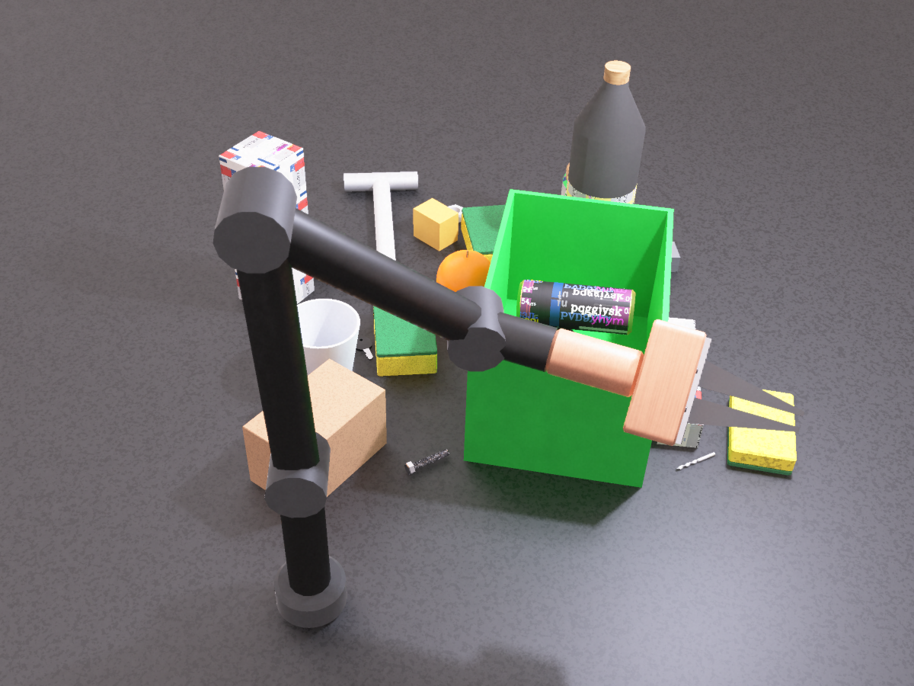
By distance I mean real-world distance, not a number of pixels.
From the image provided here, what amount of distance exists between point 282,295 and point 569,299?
508 mm

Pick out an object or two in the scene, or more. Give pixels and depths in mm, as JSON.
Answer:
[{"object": "hammer", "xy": [382, 200], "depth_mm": 1533}]

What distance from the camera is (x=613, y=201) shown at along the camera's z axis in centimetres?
132.3

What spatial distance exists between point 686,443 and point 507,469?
0.690 feet

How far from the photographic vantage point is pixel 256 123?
1.740 m

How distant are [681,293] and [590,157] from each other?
25.5cm

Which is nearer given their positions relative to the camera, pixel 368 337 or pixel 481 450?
pixel 481 450

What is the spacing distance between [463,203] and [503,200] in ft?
0.202

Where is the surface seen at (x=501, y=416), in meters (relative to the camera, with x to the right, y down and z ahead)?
(0.048, 0.079, 1.135)

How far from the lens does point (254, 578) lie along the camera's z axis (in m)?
1.064

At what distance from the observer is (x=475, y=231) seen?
1.463 m

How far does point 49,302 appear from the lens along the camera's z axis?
4.526 ft

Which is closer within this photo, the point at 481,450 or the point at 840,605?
the point at 840,605

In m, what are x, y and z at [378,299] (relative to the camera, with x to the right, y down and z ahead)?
(-0.061, -0.034, 0.832)

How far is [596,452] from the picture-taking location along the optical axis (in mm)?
1144

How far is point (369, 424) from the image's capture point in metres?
1.156

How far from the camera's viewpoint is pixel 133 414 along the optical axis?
1.232m

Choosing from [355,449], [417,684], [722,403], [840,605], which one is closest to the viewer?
[417,684]
